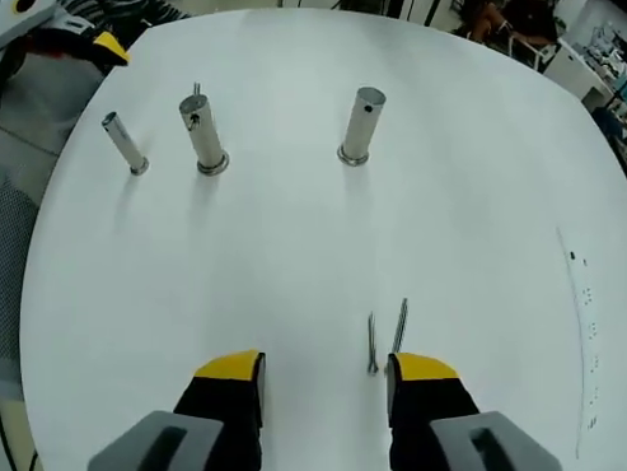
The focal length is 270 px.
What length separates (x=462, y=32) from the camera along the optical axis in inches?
54.60

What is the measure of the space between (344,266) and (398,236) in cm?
4.8

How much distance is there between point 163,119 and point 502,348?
0.367 metres

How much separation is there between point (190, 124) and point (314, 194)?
102 millimetres

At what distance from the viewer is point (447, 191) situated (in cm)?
21.1

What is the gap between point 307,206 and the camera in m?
0.193

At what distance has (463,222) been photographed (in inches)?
7.88

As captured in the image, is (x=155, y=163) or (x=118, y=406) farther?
(x=155, y=163)

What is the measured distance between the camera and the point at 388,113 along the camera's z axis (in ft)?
0.799

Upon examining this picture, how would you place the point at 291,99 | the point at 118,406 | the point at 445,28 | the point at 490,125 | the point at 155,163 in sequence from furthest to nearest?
the point at 445,28 > the point at 490,125 > the point at 291,99 > the point at 155,163 > the point at 118,406

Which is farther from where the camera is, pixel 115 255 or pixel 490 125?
pixel 490 125

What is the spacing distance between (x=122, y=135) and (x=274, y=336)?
0.182 meters

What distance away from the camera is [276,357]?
5.93 inches

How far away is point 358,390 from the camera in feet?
0.477

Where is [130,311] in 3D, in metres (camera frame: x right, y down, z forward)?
(-0.127, 0.053, 0.150)

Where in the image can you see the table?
(499, 181)

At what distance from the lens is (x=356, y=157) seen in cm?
20.5

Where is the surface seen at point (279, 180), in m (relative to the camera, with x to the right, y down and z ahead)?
(-0.026, -0.042, 0.200)
